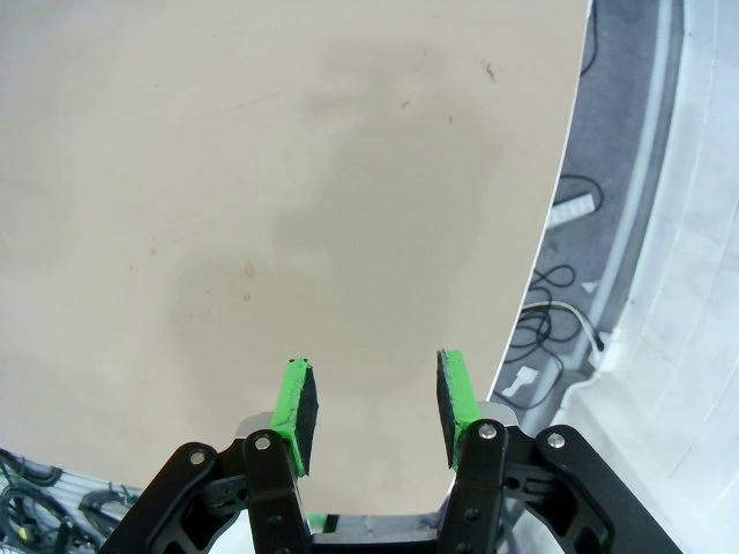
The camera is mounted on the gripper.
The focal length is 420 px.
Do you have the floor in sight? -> Yes
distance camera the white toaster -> This photo doesn't show any white toaster.
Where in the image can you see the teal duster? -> There isn't a teal duster in this view.
